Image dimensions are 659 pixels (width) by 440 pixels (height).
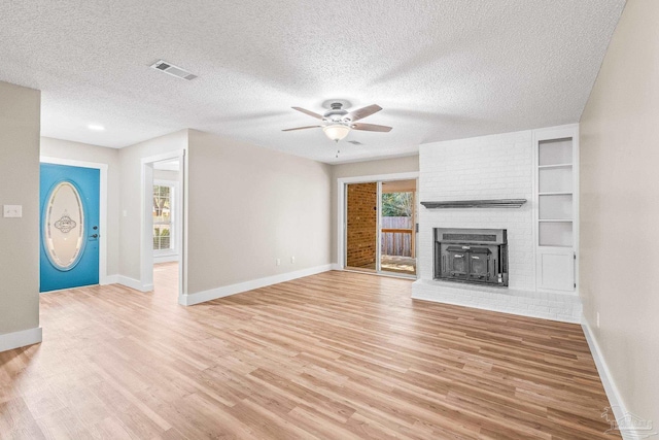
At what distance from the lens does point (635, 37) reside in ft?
5.40

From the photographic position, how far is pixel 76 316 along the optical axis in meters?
3.87

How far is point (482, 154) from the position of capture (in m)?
4.80

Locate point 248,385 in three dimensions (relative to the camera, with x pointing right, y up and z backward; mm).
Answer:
(-613, -1257, -2311)

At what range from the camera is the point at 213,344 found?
10.0 ft

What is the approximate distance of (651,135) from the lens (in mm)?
1438

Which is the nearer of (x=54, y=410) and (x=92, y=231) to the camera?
(x=54, y=410)

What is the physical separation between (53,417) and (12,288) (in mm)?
1842

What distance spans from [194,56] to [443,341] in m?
3.48

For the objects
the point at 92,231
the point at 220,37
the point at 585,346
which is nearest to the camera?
the point at 220,37

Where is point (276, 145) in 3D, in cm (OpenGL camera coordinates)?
(-96, 134, -549)

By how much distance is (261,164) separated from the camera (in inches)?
220

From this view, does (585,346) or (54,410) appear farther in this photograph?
(585,346)

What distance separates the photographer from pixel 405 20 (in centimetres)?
198

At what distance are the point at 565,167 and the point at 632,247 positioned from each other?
3.17 m

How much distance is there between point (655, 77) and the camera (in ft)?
4.53

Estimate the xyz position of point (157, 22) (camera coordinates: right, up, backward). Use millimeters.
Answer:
(-1135, 1302, -2006)

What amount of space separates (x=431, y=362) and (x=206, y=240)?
139 inches

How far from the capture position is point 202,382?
7.71 ft

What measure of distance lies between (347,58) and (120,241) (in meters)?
5.52

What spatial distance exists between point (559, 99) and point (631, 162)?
2.01m

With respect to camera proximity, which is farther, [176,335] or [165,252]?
[165,252]

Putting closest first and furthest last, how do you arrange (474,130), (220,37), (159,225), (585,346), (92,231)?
(220,37)
(585,346)
(474,130)
(92,231)
(159,225)
